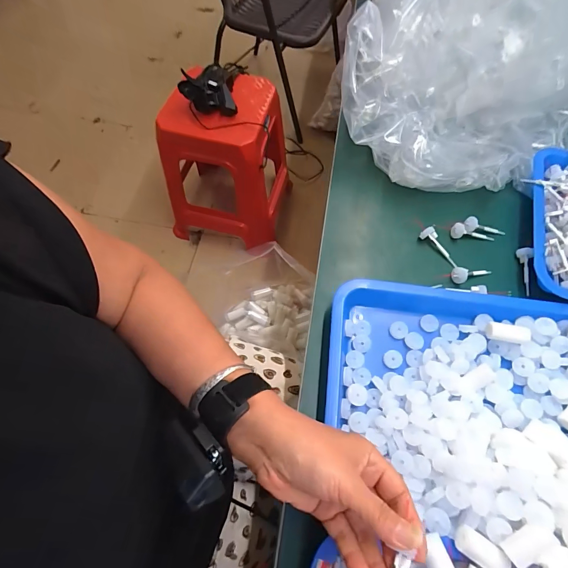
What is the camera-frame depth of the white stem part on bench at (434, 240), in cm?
45.9
